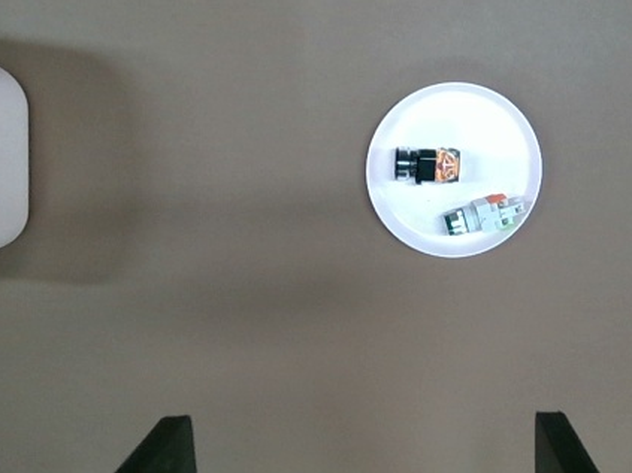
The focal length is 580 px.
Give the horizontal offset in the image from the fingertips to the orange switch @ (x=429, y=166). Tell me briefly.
0.043 m right, approximately.
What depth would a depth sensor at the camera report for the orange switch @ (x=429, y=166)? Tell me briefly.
It's about 0.595 m away.
